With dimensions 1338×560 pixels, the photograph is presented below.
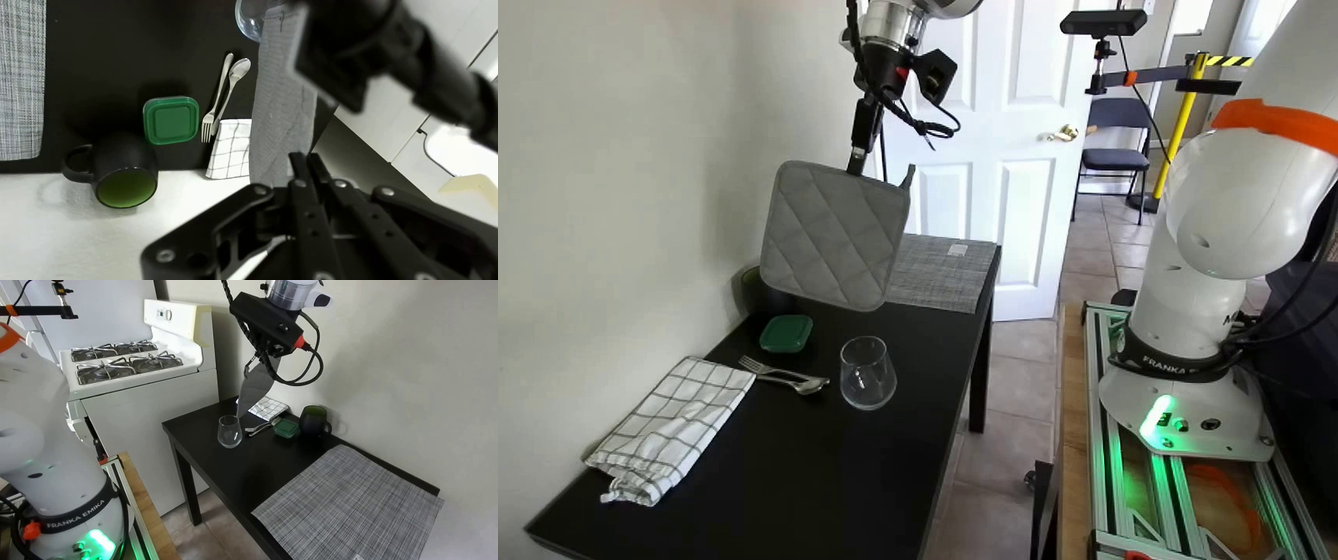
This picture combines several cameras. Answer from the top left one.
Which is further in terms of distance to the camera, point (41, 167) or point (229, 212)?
point (41, 167)

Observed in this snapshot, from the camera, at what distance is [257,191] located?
11.8 centimetres

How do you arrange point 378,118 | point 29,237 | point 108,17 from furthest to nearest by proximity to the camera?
point 378,118
point 29,237
point 108,17

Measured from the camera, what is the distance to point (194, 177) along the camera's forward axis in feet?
1.988

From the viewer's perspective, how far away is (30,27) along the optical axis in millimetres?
348

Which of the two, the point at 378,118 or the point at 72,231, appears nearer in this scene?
the point at 72,231

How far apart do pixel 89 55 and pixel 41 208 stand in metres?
0.247

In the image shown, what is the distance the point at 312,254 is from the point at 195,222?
42 millimetres

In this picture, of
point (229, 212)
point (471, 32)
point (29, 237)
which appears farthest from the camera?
point (471, 32)

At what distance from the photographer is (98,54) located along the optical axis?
0.398 metres

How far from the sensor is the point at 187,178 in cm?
59.5

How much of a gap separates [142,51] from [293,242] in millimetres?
409

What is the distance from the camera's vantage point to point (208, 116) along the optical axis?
1.781 feet

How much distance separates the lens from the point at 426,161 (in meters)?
0.631

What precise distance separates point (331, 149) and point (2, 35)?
707 mm

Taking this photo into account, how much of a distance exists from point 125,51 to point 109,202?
0.229 meters

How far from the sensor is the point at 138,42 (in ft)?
1.347

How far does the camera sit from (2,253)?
14.89 inches

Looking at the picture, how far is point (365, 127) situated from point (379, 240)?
0.716m

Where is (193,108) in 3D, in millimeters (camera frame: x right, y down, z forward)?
(-97, -54, 484)

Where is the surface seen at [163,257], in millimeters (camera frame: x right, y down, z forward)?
(-25, 34, 84)

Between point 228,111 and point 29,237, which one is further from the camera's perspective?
point 228,111

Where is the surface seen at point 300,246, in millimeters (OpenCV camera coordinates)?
(14, 30, 81)
